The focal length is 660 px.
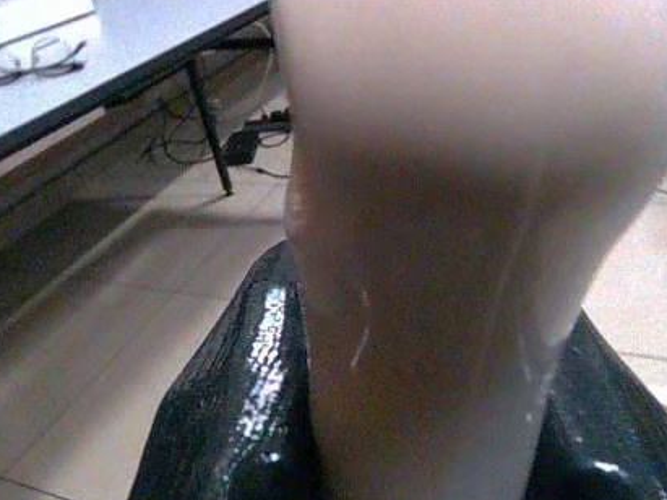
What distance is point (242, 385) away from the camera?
0.06 meters

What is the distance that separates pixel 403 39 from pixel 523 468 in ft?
0.12

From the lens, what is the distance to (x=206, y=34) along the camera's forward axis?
80.5 cm

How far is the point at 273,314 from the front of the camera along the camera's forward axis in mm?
67

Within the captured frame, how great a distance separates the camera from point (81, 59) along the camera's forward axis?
785mm

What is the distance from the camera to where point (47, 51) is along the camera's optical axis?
2.756 ft

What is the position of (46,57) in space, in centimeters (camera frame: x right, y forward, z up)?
(-35.6, 80.5, 23.8)

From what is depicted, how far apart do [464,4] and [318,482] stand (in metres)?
0.04

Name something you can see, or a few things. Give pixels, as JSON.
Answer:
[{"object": "broom handle", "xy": [463, 137]}]

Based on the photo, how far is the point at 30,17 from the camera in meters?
0.96

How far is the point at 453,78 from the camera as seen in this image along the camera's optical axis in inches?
2.01

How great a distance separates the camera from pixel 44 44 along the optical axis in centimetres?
89.4

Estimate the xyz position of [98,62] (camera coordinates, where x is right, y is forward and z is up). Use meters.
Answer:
(-0.279, 0.769, 0.221)
